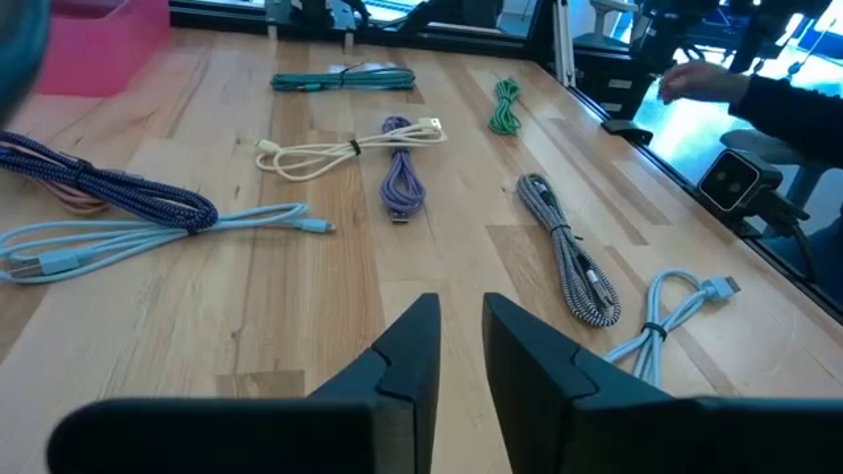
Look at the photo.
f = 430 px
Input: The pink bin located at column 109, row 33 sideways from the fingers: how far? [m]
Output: 0.294 m left or so.
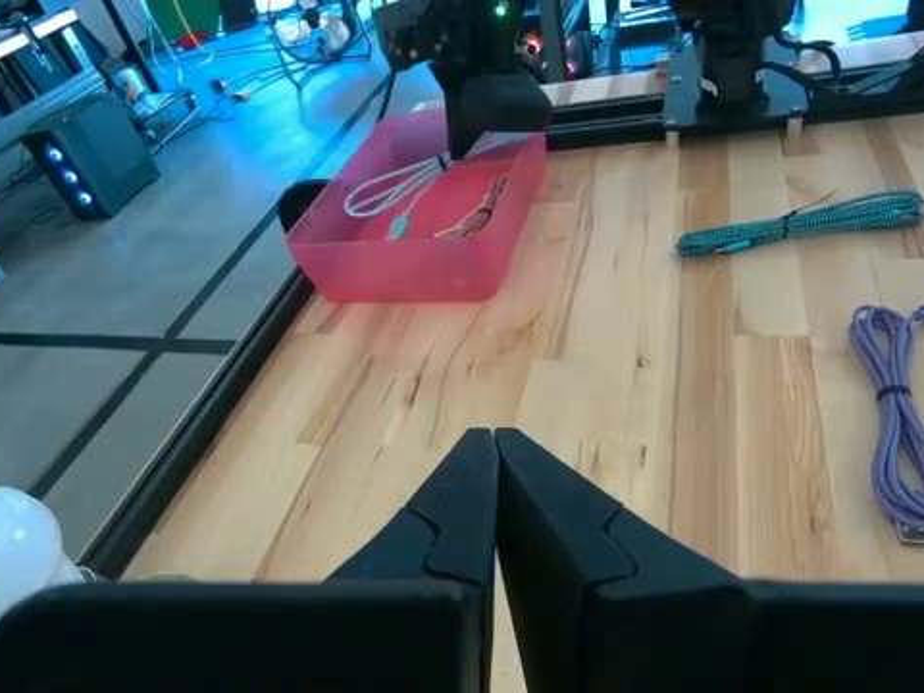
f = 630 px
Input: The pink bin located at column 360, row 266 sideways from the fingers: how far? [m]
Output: 0.077 m left or so.
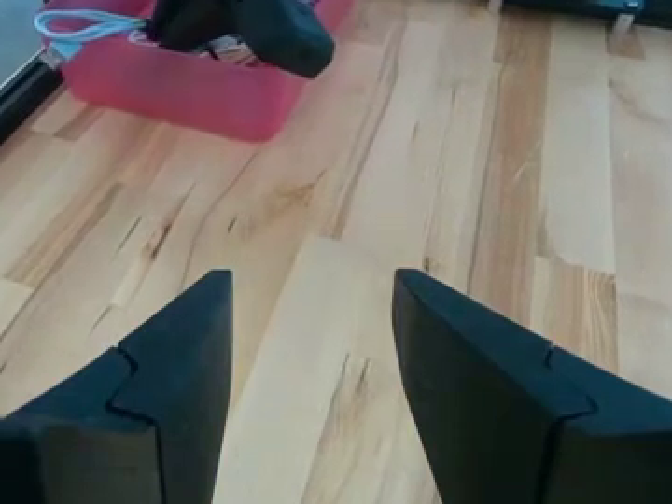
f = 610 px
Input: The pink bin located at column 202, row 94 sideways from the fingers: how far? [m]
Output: 0.051 m left or so.
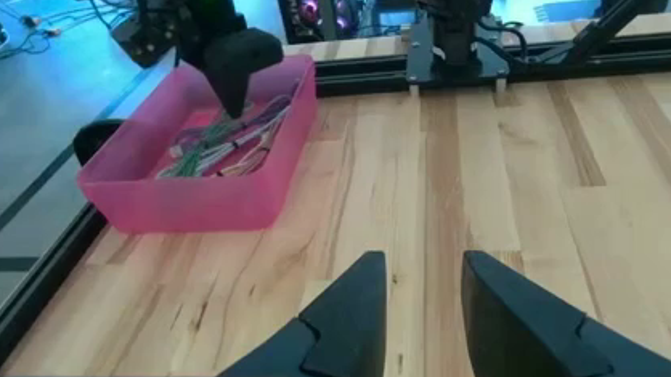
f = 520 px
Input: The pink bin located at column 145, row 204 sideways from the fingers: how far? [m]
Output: 0.228 m left or so.
